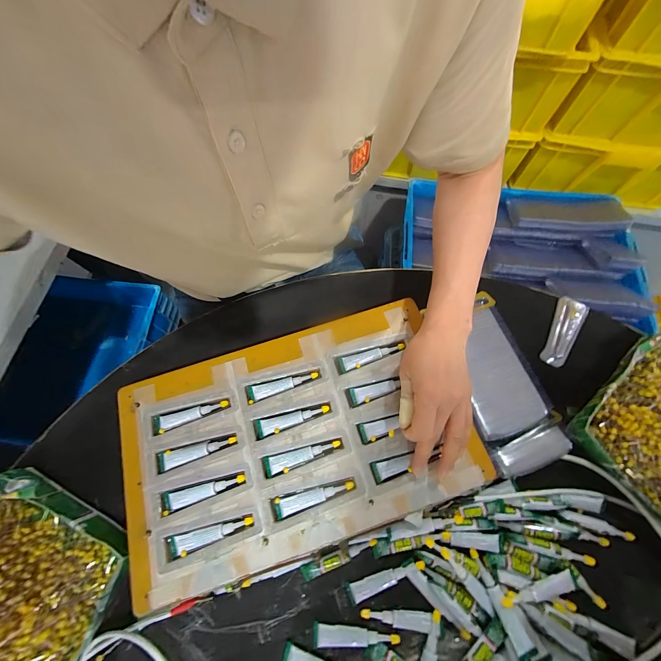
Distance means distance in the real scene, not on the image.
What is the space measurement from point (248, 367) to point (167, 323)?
0.47 m

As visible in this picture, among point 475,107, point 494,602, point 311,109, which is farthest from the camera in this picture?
point 494,602

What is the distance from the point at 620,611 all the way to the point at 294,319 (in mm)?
479

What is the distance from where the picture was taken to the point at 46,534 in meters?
0.32

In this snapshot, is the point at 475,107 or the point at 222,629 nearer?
the point at 475,107

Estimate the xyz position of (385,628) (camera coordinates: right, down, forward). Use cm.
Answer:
(5.8, 31.0, 29.3)

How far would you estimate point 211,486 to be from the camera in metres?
0.31

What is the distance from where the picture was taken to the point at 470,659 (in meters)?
0.27

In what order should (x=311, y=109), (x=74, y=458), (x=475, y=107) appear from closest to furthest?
(x=311, y=109) → (x=475, y=107) → (x=74, y=458)

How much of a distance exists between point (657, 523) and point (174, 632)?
0.53 meters

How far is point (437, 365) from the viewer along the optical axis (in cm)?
28.2

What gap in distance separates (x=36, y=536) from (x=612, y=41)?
1.10 metres

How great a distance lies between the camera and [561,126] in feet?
1.95

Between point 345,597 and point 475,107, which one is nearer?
point 475,107

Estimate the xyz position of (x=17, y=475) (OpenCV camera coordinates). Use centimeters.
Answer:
(-37.0, 17.1, 33.3)

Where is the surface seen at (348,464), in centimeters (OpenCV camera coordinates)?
(1.9, 14.7, 30.9)

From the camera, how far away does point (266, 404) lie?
1.081 ft

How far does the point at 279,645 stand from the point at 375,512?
167mm

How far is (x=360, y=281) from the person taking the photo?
430mm

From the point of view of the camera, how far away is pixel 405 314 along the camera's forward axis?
0.37 m

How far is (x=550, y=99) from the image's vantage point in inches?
21.48

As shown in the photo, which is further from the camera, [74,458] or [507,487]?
[74,458]
